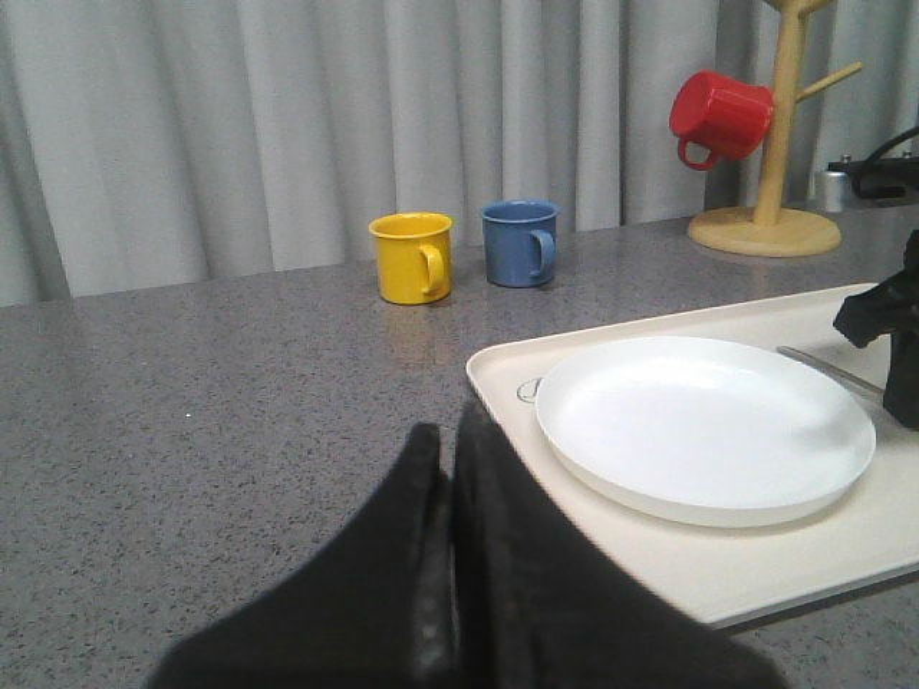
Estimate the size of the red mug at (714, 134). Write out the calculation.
Physical size: about 9.0 cm
Edges: (704, 170), (732, 79)
Size in the image = sqrt((732 - 704)^2 + (170 - 79)^2) = 95 px
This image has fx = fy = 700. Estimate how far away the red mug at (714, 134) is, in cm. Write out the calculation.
Depth = focal length * physical size / size in the image = 700 * 9.0 / 95 = 66.3 cm
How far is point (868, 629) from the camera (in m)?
0.285
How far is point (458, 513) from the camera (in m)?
0.102
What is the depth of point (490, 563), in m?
0.073
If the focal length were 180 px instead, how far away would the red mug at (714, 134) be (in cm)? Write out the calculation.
Depth = focal length * physical size / size in the image = 180 * 9.0 / 95 = 17.1 cm
